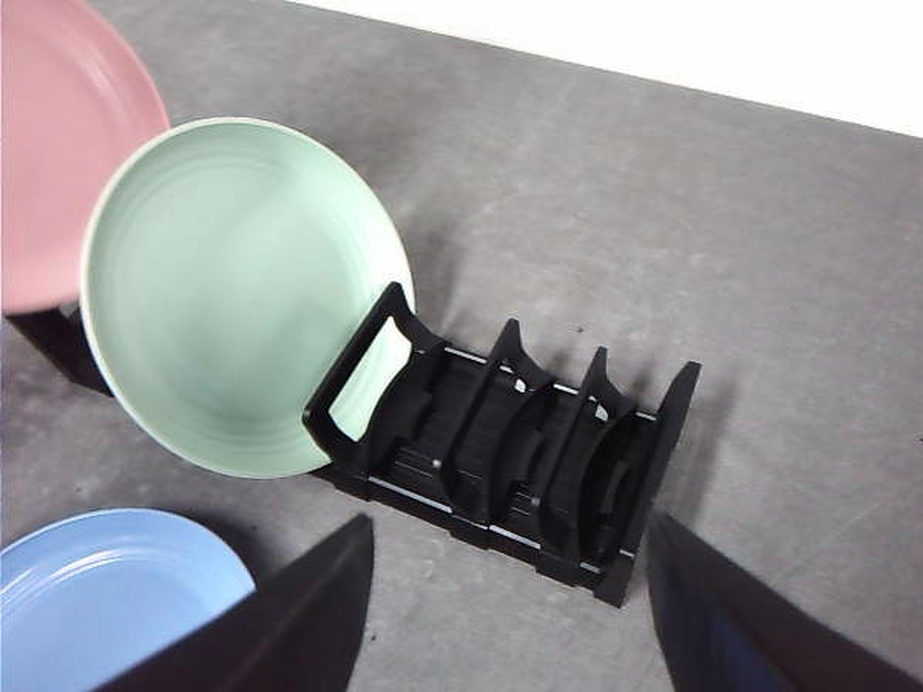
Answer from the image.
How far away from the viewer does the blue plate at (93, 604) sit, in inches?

15

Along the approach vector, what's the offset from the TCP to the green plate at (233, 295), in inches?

11

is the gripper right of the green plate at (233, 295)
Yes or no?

Yes

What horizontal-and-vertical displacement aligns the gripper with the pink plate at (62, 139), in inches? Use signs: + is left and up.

+10, +2

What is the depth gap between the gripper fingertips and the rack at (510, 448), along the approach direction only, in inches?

11

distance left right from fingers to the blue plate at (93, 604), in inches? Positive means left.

+9

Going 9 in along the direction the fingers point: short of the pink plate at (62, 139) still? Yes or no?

Yes

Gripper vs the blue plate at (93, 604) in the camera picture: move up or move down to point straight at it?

down

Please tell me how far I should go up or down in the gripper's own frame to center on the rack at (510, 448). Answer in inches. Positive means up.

-5

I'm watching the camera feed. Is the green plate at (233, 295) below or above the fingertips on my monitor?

Above

